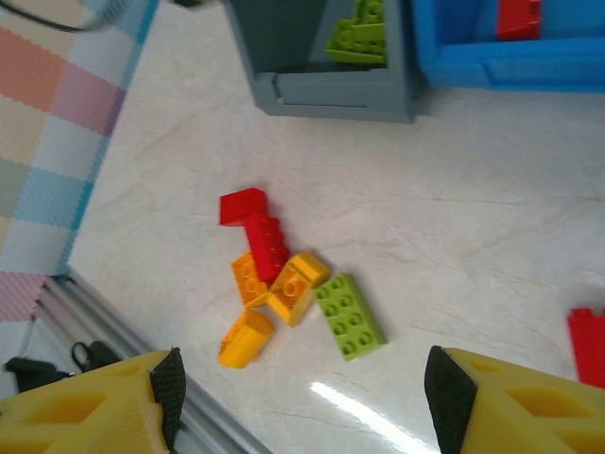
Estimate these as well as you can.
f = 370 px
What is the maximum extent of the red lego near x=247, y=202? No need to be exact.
About 53 millimeters.
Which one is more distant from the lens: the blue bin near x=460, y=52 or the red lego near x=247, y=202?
The red lego.
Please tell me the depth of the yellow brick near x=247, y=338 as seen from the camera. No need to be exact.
About 327 millimeters.
